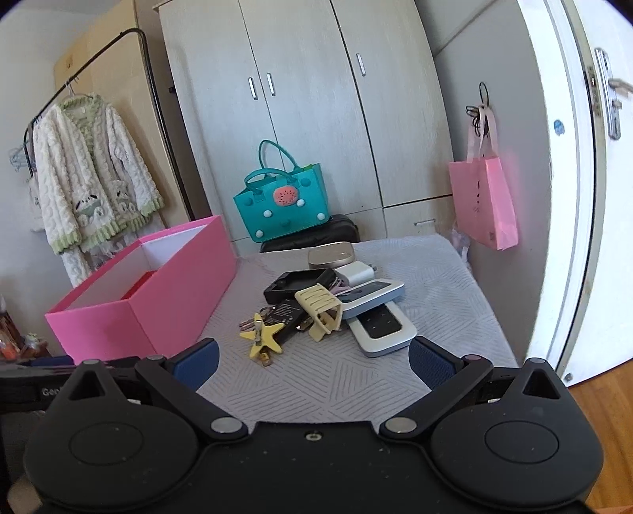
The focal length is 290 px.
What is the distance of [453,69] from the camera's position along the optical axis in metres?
0.82

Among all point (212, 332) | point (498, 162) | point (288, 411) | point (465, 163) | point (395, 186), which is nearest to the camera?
point (288, 411)

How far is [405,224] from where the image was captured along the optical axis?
122.1 centimetres

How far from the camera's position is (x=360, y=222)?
4.009 ft

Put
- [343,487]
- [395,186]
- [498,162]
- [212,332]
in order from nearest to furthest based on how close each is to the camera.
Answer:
1. [343,487]
2. [212,332]
3. [498,162]
4. [395,186]

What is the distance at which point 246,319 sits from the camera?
0.39 m

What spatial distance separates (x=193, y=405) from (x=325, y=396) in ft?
0.65

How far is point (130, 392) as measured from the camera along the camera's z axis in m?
0.07

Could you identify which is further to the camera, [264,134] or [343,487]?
[264,134]

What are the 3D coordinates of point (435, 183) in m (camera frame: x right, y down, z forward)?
(0.523, -0.385, 1.134)

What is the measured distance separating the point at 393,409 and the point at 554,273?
2.235 feet

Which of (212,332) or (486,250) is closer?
(212,332)

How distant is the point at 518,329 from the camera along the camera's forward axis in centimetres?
77.2

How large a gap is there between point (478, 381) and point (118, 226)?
4.108 feet

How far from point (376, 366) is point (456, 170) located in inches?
35.24

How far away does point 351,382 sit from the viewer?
0.25 meters

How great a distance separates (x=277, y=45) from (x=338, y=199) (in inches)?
27.44

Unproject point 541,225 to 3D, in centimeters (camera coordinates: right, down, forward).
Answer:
(57.5, -12.1, 56.8)

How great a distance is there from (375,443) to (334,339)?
0.26 m

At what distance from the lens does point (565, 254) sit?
54.2cm

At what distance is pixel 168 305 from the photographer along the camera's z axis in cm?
31.6

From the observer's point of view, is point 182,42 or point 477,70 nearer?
point 477,70

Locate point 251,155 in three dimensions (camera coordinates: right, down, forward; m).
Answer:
(-0.241, -0.474, 1.096)
